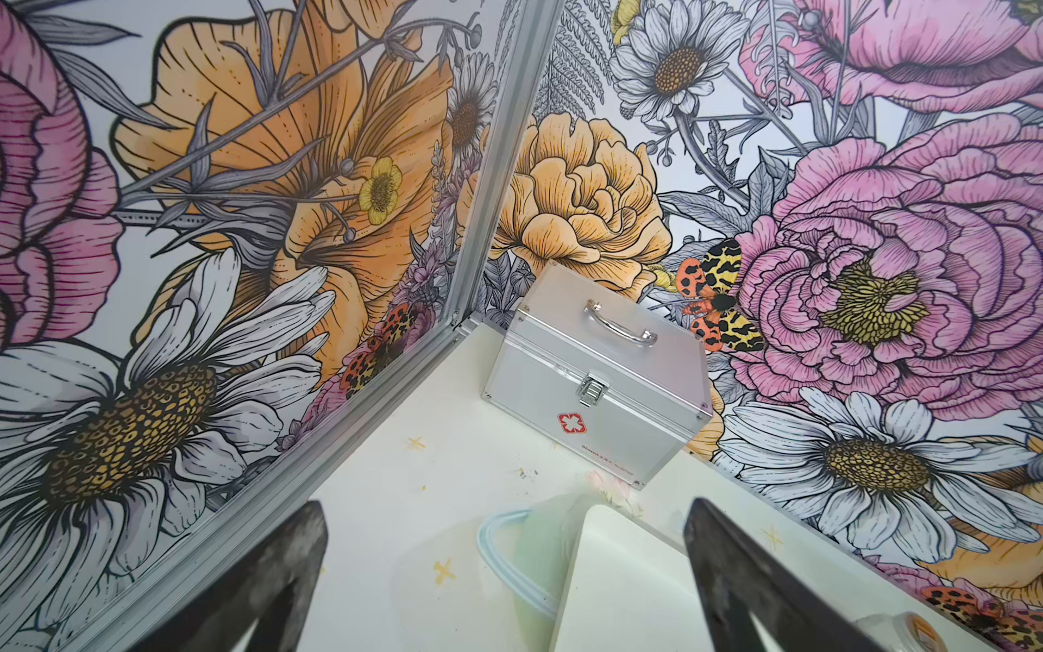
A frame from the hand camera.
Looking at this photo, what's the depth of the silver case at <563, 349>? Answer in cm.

Approximately 44.1 cm

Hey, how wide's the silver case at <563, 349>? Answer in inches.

Approximately 9.7 in

